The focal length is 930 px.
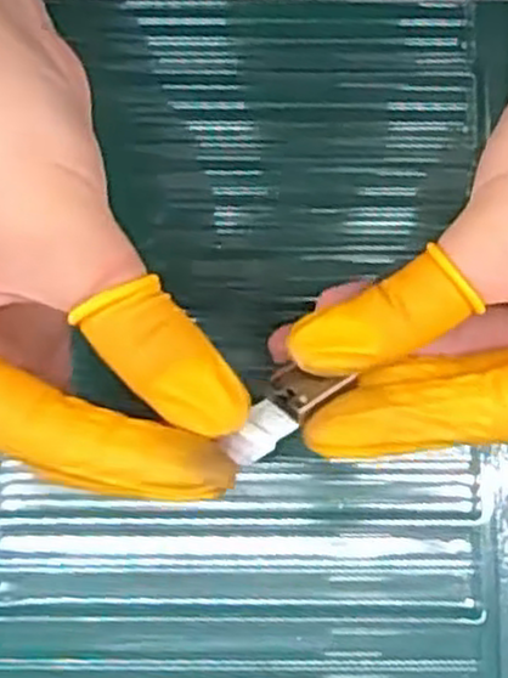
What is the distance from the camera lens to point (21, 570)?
29.1 cm

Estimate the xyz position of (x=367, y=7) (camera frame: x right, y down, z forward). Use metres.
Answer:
(0.039, -0.112, 0.308)

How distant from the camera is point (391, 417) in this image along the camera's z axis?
20.0 cm

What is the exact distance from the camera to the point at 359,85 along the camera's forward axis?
1.026ft

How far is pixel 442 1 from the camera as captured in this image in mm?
296

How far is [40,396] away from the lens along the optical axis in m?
0.206

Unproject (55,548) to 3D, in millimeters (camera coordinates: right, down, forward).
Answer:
(-59, 63, 292)

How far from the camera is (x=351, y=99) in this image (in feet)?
1.031

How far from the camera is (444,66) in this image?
0.297 meters

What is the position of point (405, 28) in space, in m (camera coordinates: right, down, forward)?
(0.051, -0.104, 0.303)

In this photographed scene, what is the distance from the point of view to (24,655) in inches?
11.34

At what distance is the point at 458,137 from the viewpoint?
0.297 metres

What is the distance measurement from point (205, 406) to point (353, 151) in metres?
0.146
